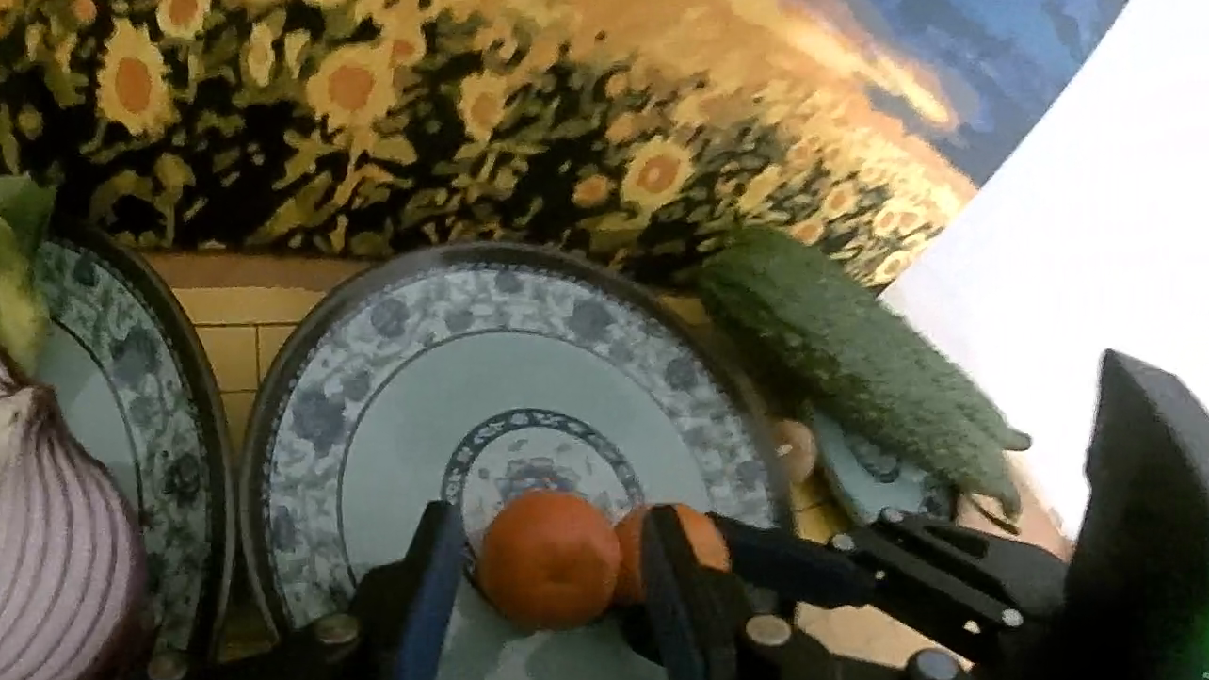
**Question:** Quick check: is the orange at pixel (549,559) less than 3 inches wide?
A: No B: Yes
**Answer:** B

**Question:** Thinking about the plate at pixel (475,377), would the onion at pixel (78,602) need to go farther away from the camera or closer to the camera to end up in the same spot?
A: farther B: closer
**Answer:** A

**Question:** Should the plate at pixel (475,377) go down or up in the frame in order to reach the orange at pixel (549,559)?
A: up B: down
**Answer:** B

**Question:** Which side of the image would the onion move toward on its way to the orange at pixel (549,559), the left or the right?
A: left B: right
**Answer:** B

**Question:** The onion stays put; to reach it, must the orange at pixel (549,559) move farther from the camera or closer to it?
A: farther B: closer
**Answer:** B

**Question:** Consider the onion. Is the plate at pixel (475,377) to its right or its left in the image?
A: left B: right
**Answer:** B

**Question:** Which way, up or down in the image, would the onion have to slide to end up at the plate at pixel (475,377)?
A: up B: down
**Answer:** A

